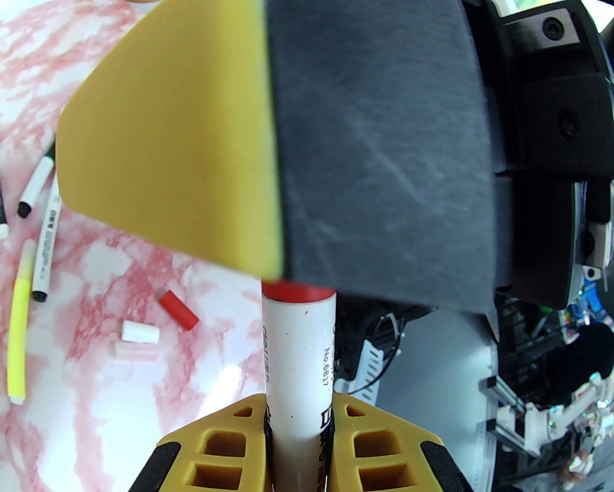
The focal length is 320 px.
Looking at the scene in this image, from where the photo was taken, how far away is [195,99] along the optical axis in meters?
0.029

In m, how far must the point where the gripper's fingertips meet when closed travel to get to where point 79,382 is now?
0.198

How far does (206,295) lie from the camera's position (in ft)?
0.985

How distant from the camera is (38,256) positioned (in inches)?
7.63

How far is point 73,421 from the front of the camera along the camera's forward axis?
0.167 meters

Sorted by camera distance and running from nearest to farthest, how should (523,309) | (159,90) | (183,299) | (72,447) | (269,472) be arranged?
1. (159,90)
2. (269,472)
3. (72,447)
4. (183,299)
5. (523,309)

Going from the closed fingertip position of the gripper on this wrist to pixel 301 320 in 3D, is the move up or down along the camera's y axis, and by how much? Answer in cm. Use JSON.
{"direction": "up", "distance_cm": 3.0}

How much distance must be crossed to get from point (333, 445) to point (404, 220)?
56 millimetres

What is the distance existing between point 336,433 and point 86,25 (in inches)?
24.03

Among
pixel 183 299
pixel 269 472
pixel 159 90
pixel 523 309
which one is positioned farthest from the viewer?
pixel 523 309

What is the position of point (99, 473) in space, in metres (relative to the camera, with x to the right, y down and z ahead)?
(-0.151, 0.171, 0.157)

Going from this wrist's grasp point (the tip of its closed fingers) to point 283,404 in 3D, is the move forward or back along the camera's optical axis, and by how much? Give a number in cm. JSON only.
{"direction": "back", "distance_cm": 1.9}

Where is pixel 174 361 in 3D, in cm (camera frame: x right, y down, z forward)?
(-10.5, 9.7, 25.0)

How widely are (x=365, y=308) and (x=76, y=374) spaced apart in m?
0.316

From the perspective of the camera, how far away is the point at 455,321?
23.88 inches

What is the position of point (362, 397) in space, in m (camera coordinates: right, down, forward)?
(0.079, 0.182, 0.358)

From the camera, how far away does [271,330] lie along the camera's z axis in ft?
0.239

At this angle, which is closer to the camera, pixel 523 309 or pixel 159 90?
pixel 159 90

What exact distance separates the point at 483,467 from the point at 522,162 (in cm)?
70.0

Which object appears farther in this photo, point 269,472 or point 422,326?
point 422,326

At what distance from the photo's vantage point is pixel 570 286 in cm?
4.3

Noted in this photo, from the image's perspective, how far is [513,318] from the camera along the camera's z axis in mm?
2659

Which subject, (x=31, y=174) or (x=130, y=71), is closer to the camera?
(x=130, y=71)

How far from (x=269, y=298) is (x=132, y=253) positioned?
0.245 meters

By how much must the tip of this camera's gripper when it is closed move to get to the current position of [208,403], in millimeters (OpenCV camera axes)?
(-73, 89, 157)

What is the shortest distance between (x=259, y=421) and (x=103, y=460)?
205mm

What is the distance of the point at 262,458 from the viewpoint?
5.8 centimetres
